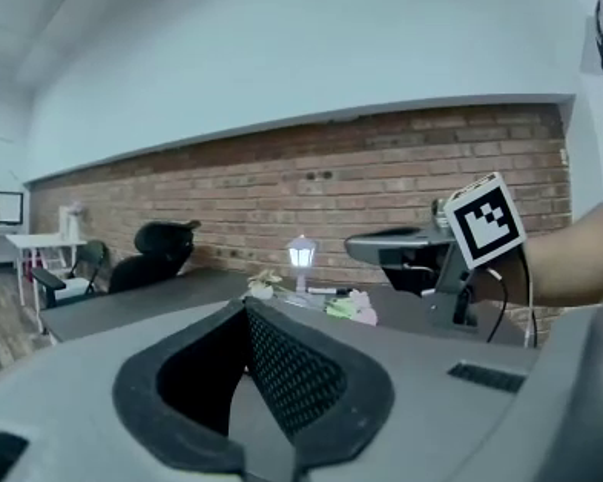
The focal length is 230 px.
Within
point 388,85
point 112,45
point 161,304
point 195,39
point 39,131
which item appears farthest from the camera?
point 39,131

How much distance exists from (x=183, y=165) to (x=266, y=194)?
0.544 meters

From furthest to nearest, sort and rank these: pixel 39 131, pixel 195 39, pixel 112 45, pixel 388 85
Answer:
1. pixel 39 131
2. pixel 112 45
3. pixel 195 39
4. pixel 388 85

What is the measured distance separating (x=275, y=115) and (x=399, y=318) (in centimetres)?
81.6

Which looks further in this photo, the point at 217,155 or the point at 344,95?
the point at 217,155

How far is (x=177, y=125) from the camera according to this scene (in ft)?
3.123

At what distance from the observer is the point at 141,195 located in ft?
4.077

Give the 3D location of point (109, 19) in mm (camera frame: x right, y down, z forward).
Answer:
(-1649, -1986, 1000)

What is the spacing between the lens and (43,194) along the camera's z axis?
1776 millimetres

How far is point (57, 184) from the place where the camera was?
1621mm

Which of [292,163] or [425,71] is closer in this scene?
[425,71]

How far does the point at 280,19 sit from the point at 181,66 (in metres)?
0.594

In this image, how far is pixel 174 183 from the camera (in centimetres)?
115.9

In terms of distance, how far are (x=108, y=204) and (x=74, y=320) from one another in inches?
52.47

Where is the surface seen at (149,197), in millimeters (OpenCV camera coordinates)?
(-936, -243, 1223)

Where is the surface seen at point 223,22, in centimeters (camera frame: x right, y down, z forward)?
(-33.6, -110.7, 80.4)

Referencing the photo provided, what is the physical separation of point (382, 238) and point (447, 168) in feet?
2.540

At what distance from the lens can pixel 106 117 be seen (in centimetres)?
110.2

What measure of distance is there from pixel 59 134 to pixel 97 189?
3.244 ft

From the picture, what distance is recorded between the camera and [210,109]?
0.895 m

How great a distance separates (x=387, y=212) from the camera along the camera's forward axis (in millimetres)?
925

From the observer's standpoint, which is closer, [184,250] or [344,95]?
[344,95]

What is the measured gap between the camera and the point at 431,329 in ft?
1.985
